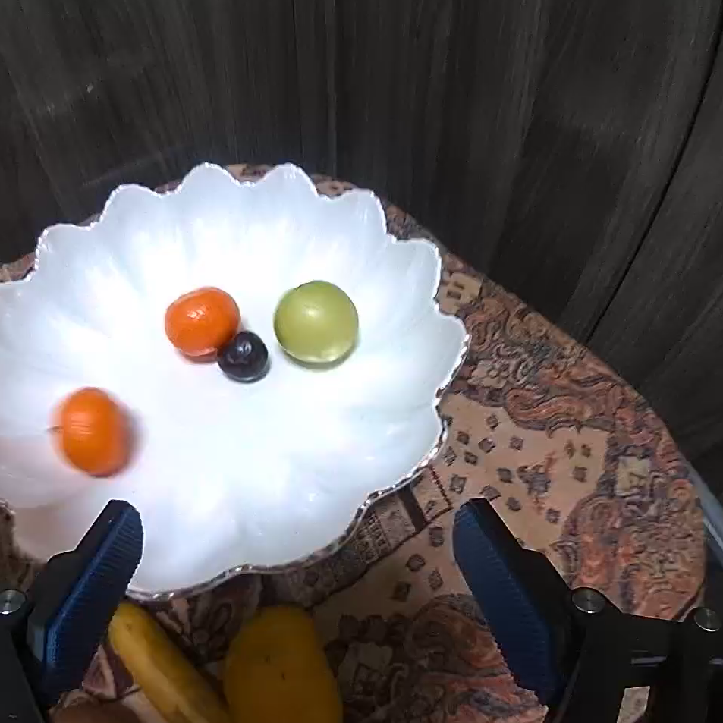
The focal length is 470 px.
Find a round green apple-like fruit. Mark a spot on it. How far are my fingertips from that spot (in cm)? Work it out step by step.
Where the fingertips would meet: pixel (300, 505), depth ≈ 12.9 cm
Round green apple-like fruit: pixel (317, 315), depth ≈ 25.4 cm
Forward = object depth − fingertip depth = 25.4 − 12.9 = 12.5 cm
Right of the fingertips ≈ 1.0 cm
Down from the fingertips ≈ -7.0 cm
Distance = √(forward² + right² + down²) = √(12.5² + 1.0² + (-7.0)²) = 14.4 cm
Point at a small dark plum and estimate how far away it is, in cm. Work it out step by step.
Position in the image: (245, 356)
Edge pixels: (228, 342), (263, 377)
Size in pixels = √((263 − 228)² + (377 − 342)²) = 49 px
Physical size ≈ 2.9 cm
Distance from the camera = focal length × physical size / size in pixels = 470 × 2.9 / 49 = 27.8 cm
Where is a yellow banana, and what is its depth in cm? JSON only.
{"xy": [177, 691], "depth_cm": 16.8}
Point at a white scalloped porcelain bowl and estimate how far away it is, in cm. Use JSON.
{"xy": [262, 476], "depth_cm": 24.9}
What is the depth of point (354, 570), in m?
0.222
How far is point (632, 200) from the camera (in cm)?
23.7
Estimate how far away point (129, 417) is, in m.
0.274
